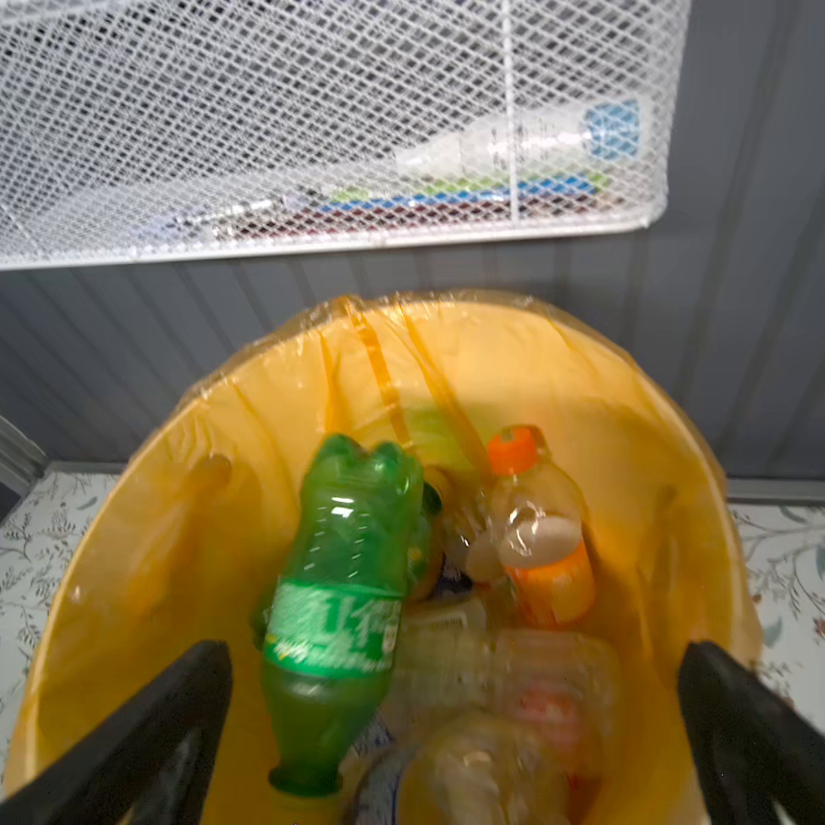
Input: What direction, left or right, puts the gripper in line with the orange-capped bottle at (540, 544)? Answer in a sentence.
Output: To center on the orange-capped bottle at (540, 544), the arm must translate right.
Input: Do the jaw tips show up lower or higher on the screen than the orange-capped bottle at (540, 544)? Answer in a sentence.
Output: In the image, the jaw tips appear lower than the orange-capped bottle at (540, 544).
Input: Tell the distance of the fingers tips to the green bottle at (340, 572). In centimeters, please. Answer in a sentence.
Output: The Euclidean distance from the gripper fingertips to the green bottle at (340, 572) is 9.7 cm.
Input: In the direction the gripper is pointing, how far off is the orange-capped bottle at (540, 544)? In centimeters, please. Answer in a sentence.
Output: Moving straight along its axis, the tool tip reaches the level of the orange-capped bottle at (540, 544) after 14.9 cm.
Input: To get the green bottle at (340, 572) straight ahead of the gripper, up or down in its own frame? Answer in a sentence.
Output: For pointing at the green bottle at (340, 572), the required vertical shift in the tool frame is down.
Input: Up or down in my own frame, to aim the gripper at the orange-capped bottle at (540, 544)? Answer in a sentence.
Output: In the tool frame, pointing straight at the orange-capped bottle at (540, 544) requires the gripper to move down.
